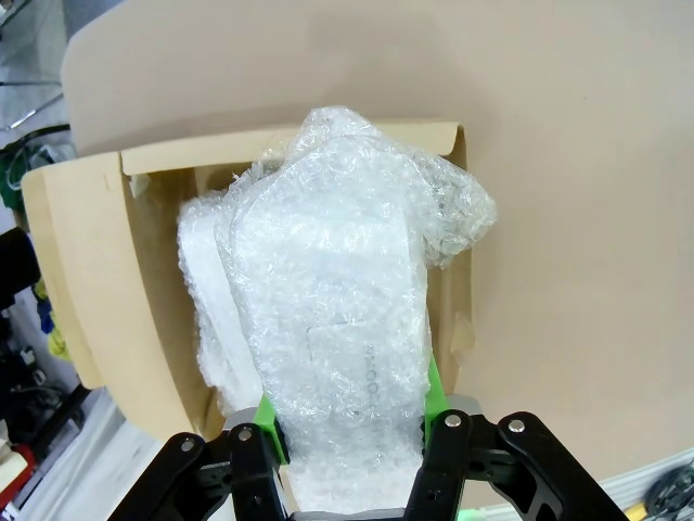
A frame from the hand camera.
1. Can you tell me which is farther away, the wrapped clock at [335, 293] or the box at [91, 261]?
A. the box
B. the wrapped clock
A
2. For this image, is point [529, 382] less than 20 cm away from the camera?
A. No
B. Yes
A
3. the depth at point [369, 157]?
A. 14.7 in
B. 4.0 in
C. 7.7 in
B
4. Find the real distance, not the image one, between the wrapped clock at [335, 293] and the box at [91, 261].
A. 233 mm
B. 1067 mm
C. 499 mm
A
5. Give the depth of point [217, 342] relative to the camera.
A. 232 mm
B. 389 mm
A
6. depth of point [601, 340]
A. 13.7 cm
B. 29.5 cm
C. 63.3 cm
B
